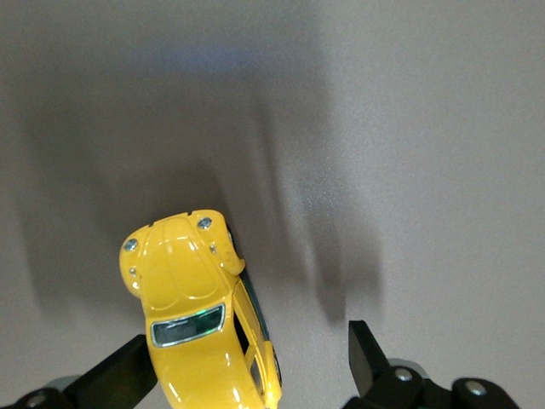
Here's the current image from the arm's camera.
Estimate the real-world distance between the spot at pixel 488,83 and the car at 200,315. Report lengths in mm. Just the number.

144

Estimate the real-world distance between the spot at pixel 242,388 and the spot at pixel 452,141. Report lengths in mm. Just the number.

128

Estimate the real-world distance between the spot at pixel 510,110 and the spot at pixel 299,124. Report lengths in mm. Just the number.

86

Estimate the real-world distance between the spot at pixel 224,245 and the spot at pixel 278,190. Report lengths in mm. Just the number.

32

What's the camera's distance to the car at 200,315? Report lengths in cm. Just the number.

12.1

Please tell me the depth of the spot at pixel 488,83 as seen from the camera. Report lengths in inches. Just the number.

5.1

